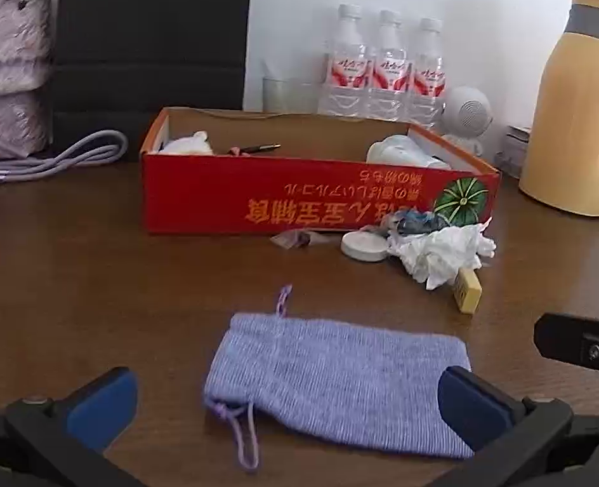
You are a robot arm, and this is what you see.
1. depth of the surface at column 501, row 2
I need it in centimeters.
66.2cm
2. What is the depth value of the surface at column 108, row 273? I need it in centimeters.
32.2cm
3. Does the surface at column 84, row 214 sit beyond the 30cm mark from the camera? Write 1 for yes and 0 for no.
1
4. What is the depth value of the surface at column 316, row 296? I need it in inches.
12.8in
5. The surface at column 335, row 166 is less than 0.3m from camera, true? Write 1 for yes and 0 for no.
0
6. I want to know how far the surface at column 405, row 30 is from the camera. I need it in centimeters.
65.5cm
